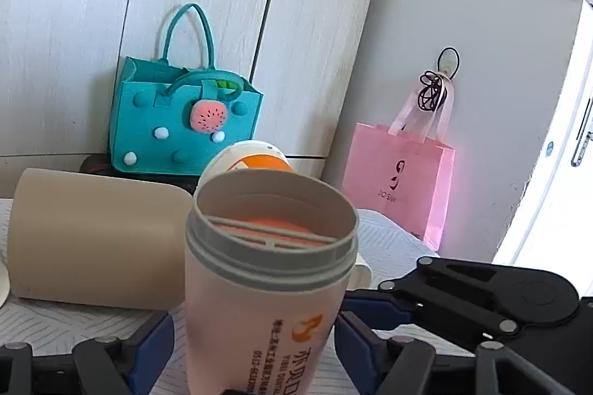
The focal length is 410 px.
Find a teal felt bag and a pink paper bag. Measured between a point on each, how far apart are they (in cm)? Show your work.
Teal felt bag: at (185, 121), depth: about 75.8 cm
Pink paper bag: at (399, 182), depth: about 92.9 cm
Difference across the image: about 48.8 cm
Depth difference = 92.9 - 75.8 = 17.1 cm
Straight-line distance = sqrt(difference across the image^2 + depth difference^2) = sqrt(48.8^2 + 17.1^2) = 51.7 cm
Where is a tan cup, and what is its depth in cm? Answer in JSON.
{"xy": [97, 245], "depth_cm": 19.8}
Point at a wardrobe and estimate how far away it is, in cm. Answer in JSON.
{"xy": [147, 22], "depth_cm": 80.1}
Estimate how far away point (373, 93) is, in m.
1.109
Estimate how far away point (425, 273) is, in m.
0.183
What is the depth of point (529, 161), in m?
0.691
